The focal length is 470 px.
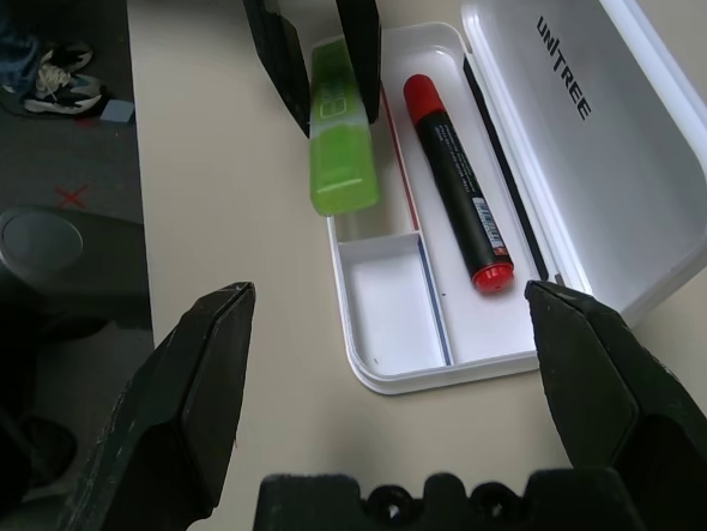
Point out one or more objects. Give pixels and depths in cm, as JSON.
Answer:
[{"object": "open case", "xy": [626, 142], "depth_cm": 14.3}, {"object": "bar", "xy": [340, 142], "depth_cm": 18.7}]

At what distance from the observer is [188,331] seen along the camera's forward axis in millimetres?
93

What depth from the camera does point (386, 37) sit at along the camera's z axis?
271 millimetres

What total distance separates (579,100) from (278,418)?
16.4 cm

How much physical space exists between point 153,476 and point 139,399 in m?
0.012

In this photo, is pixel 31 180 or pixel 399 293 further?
pixel 31 180

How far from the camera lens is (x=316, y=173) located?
183 mm

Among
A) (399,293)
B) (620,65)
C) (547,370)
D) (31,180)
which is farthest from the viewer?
(31,180)

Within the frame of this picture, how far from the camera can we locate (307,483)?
63 mm

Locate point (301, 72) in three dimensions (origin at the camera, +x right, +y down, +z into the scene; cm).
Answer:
(-2.3, -8.5, 20.8)

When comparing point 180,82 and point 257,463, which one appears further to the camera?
point 180,82

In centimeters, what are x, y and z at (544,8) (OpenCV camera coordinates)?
(7.5, -10.0, 18.3)

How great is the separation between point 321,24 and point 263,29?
10.9cm

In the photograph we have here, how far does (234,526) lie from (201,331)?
0.111 meters

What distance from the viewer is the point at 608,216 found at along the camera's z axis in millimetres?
158

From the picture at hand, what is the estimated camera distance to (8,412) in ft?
1.102

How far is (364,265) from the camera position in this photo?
0.692 feet

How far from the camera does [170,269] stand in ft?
0.717
